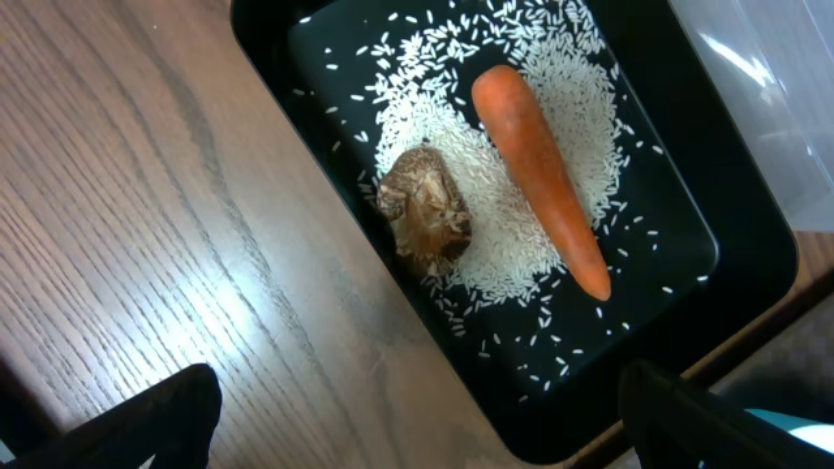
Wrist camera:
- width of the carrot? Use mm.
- 24 millimeters
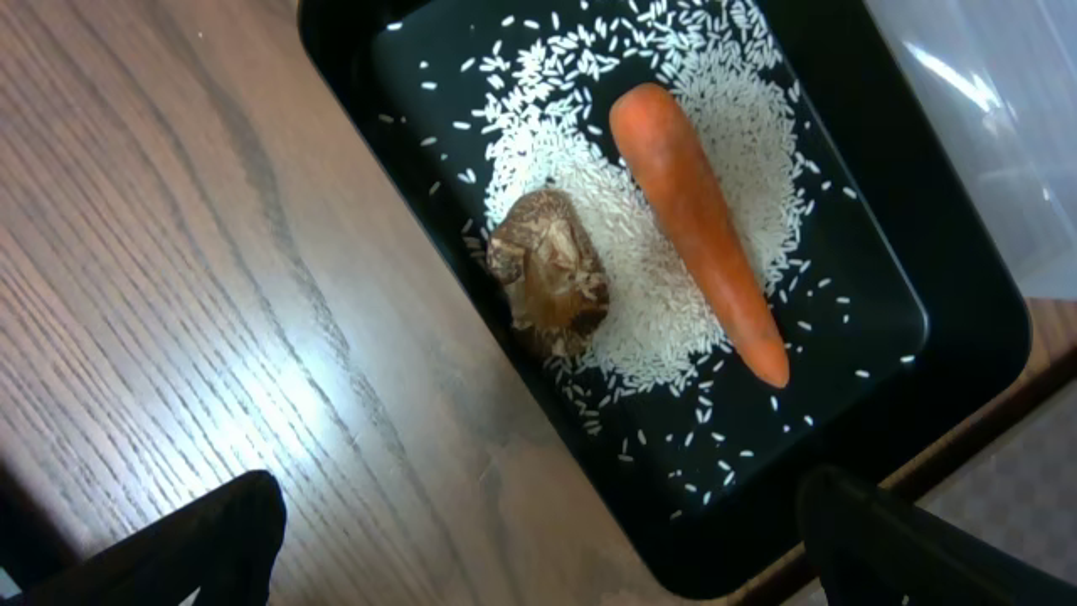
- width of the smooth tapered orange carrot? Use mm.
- 23 millimeters
